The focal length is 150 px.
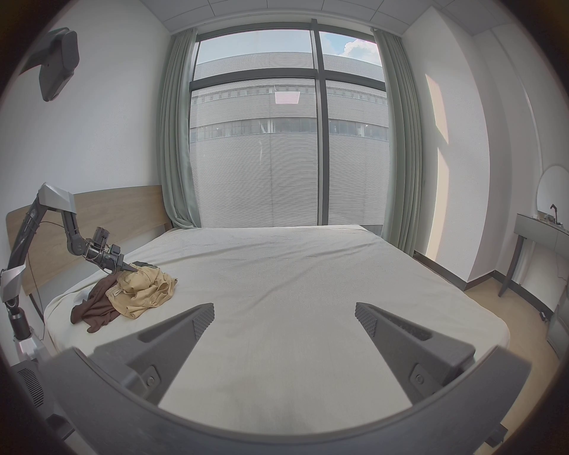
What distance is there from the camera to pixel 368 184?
1433 mm

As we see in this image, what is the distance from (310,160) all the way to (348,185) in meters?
0.466

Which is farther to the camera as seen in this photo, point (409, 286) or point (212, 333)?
point (409, 286)

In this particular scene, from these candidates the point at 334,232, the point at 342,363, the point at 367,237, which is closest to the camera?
the point at 342,363

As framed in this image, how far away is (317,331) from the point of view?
0.371m

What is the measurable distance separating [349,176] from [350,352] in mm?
1470

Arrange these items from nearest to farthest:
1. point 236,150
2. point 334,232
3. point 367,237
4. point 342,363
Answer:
1. point 342,363
2. point 367,237
3. point 334,232
4. point 236,150

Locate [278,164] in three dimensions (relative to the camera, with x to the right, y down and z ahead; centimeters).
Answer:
(-6.0, -63.4, 147.4)

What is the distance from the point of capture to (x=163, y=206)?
128.9cm

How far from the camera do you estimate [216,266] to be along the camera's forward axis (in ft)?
2.395

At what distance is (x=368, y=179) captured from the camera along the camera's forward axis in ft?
4.658

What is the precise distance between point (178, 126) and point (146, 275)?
143.3cm

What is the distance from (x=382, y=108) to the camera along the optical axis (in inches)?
48.61

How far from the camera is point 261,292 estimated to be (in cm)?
55.1

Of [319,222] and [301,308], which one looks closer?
[301,308]

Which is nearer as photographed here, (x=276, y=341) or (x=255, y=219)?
(x=276, y=341)

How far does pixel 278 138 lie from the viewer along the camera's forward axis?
140.8 cm

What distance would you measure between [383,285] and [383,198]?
4.156ft

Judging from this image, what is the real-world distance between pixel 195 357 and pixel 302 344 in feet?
0.910

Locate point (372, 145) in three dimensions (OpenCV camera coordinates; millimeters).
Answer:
(907, -855, 1336)

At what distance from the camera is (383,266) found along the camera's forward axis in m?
0.682

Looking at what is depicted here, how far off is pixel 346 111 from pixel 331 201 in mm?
962

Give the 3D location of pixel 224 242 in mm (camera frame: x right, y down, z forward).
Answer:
(-430, 106, 1062)
